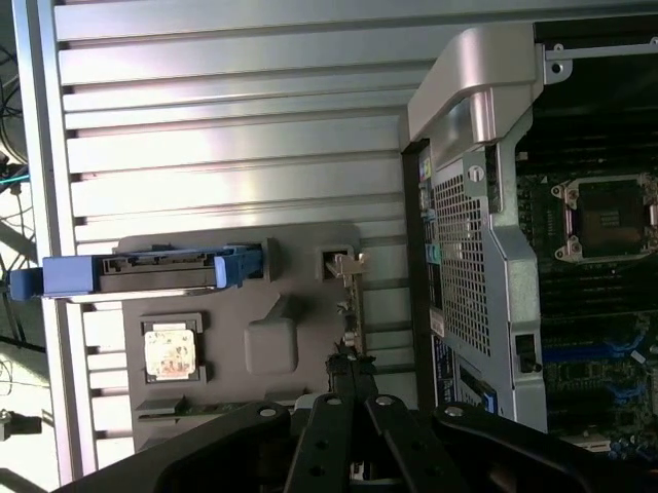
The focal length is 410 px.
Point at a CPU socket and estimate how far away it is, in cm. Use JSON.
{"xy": [611, 211], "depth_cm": 35.3}
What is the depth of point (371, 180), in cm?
37.0
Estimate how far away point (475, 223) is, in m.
0.240
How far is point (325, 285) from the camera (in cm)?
36.8
